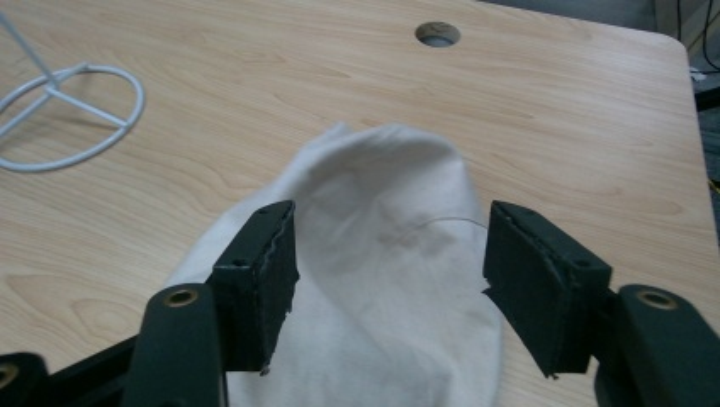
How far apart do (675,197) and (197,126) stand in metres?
0.394

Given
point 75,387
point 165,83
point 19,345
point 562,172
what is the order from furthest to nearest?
point 165,83 → point 562,172 → point 19,345 → point 75,387

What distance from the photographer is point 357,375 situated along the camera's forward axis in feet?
0.641

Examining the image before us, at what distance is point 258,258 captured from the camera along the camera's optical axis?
0.242 ft

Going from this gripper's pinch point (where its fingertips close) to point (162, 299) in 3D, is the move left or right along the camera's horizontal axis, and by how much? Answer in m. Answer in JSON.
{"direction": "left", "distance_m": 0.044}

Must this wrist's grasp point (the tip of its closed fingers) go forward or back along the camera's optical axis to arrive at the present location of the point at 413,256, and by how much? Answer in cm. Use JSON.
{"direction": "forward", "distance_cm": 12.1}

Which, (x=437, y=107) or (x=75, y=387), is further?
(x=437, y=107)

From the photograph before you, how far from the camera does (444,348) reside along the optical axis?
21.4 cm

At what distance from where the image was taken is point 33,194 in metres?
0.290

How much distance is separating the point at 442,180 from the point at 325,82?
18.7cm

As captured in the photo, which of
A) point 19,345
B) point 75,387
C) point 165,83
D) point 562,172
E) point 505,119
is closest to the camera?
point 75,387

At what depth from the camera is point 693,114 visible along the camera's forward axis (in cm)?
33.0

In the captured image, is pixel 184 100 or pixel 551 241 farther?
pixel 184 100

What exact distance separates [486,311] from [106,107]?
0.372m

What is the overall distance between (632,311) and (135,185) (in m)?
0.324

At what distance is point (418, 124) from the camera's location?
1.070 ft

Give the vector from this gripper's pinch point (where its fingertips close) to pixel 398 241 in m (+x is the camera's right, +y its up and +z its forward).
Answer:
(0.016, -0.018, 0.124)

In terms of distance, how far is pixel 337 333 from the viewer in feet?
0.669

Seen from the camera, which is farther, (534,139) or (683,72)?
(683,72)

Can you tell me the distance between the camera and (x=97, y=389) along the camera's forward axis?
64mm

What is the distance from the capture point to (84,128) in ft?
1.083

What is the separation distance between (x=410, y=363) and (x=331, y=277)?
0.225ft

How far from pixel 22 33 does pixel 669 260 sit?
65.9 centimetres

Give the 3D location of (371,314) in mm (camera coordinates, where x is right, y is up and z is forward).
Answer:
(7, -68, 226)

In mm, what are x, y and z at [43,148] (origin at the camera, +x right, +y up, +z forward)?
(-273, 47, 317)

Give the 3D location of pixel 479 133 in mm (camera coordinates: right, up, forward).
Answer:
(104, 61, 320)

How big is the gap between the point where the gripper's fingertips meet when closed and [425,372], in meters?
0.130
